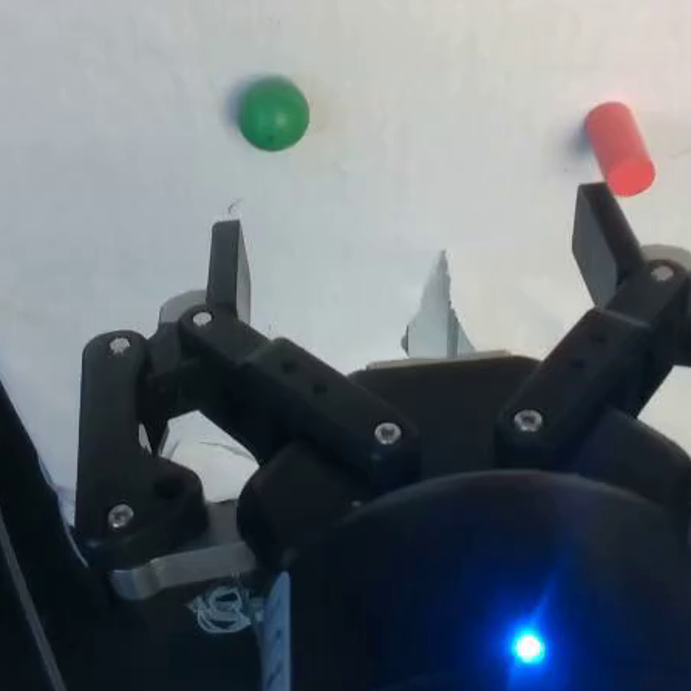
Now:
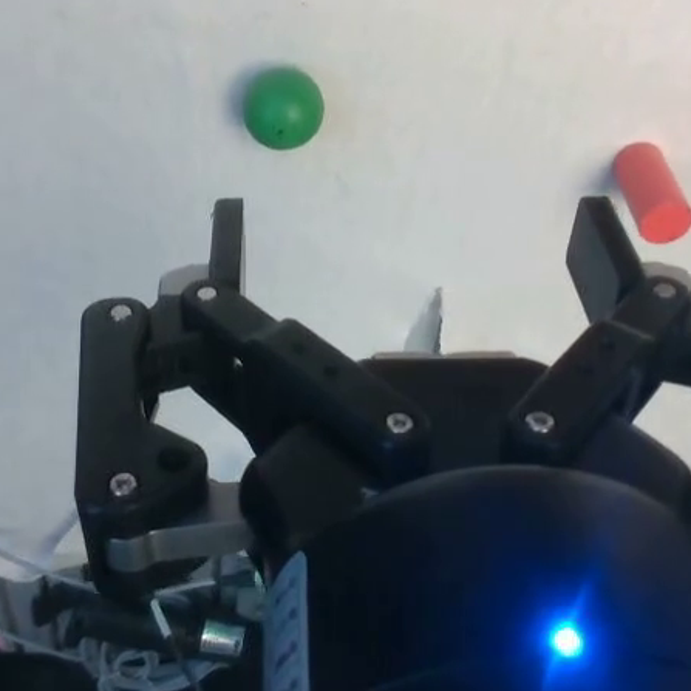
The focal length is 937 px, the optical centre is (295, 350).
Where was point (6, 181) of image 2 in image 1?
[49, 200]
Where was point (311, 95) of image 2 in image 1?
[296, 101]
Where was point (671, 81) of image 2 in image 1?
[626, 44]
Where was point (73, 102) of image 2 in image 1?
[94, 128]
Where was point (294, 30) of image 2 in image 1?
[274, 44]
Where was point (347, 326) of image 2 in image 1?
[365, 292]
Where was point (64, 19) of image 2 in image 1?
[75, 60]
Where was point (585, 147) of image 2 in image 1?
[556, 112]
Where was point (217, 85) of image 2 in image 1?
[214, 99]
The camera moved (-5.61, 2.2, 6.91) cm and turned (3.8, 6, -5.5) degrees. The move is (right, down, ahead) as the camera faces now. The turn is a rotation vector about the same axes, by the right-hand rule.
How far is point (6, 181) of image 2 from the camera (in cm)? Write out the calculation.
Match in image 1: (49, 200)
Lens distortion: small
Without the rotation = (49, 200) rotated by (-3.8, -6, 5.5) degrees = (-43, 231)
Shift in y = 231 - 181 = 50 px
Pixels from centre = 231 - 350 = -119 px
Depth = (focal length × move down - pixels from centre × move ahead) / shift = (937 × 2.2 - (-119) × 6.91) / 50 = (2061.4 - (-822.29)) / 50 = 2883.69 / 50 = 57.7 cm
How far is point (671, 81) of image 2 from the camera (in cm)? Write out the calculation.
Match in image 1: (626, 44)
Lens distortion: small
Without the rotation = (626, 44) rotated by (-3.8, -6, 5.5) degrees = (538, 146)
Shift in x = 538 - 671 = -133 px
Pixels from centre = 538 - 295 = 243 px
Depth = (focal length × move right - pixels from centre × move ahead) / shift = (937 × (-5.61) - 243 × 6.91) / (-133) = (-5256.57 - 1679.13) / (-133) = -6935.7 / (-133) = 52.1 cm
